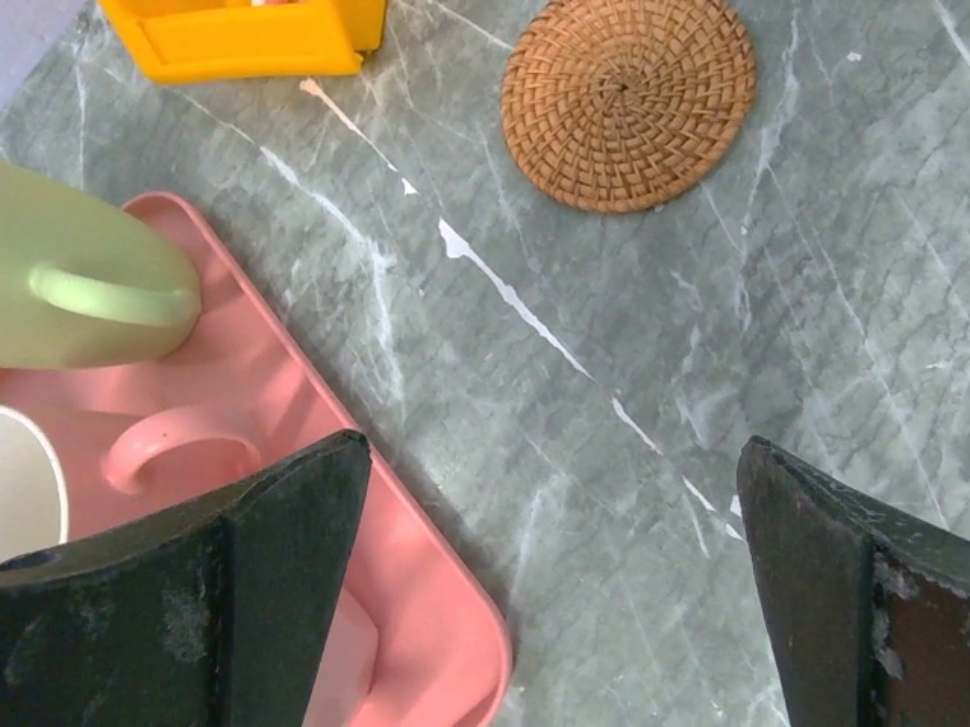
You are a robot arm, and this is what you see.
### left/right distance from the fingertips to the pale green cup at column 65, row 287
175 mm left

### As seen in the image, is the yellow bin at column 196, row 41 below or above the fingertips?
above

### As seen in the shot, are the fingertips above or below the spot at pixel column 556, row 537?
above

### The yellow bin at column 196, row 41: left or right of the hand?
left

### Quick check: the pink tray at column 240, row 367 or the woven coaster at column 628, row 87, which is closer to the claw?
the woven coaster

